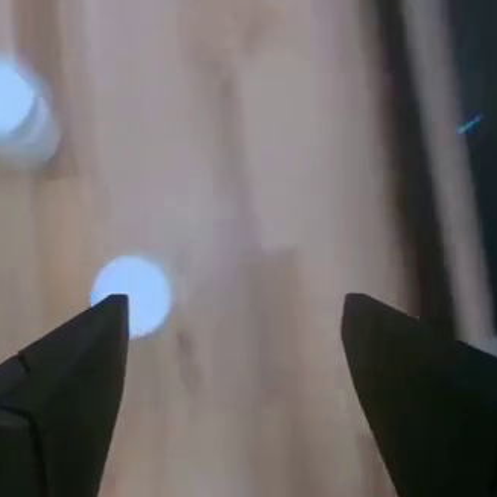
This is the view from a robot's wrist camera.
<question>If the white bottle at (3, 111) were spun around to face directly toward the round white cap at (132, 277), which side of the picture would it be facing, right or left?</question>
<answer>Right.</answer>
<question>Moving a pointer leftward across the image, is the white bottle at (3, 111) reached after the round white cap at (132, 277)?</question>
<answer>Yes.</answer>
